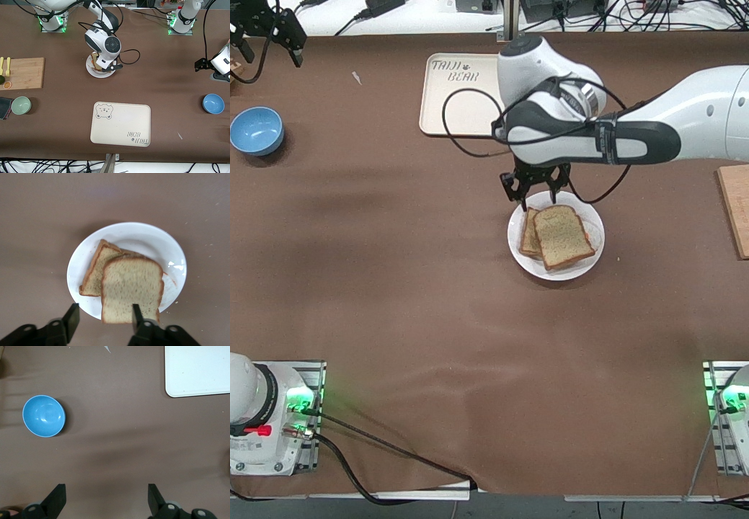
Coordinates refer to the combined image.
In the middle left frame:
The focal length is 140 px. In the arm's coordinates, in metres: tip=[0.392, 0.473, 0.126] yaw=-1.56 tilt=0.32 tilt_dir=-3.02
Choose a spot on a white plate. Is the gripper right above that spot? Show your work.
White plate: pixel (143, 232)
Going straight down, the gripper lands at: (107, 277)
Gap right in the picture: about 0.063 m
Gap up in the picture: about 0.067 m
Picture right, in the arm's axes = (cos(yaw), sin(yaw)) = (cos(-1.56), sin(-1.56)) = (0.011, -1.000)
Picture up, in the arm's axes = (-sin(yaw), cos(yaw)) = (1.000, 0.011)
Move = gap right * picture right + gap up * picture up = 0.063 * (0.011, -1.000) + 0.067 * (1.000, 0.011) = (0.068, -0.062) m
Target = tip + move = (0.392, 0.473) + (0.068, -0.062) = (0.460, 0.411) m
Length of the move = sqrt(0.068^2 + (-0.062)^2) = 0.092 m
Lined up (within 0.02 m)? 0.092 >= 0.02, so no
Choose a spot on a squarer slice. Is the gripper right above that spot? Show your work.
Squarer slice: pixel (94, 275)
Going straight down, the gripper lands at: (107, 277)
Gap right in the picture: about -0.023 m
Gap up in the picture: about -0.007 m
Picture right, in the arm's axes = (cos(yaw), sin(yaw)) = (cos(-1.56), sin(-1.56)) = (0.011, -1.000)
Picture up, in the arm's axes = (-sin(yaw), cos(yaw)) = (1.000, 0.011)
Move = gap right * picture right + gap up * picture up = -0.023 * (0.011, -1.000) + (-0.007) * (1.000, 0.011) = (-0.007, 0.023) m
Target = tip + move = (0.392, 0.473) + (-0.007, 0.023) = (0.385, 0.496) m
Length of the move = sqrt((-0.007)^2 + 0.023^2) = 0.024 m
Lined up (within 0.02 m)? 0.024 >= 0.02, so no
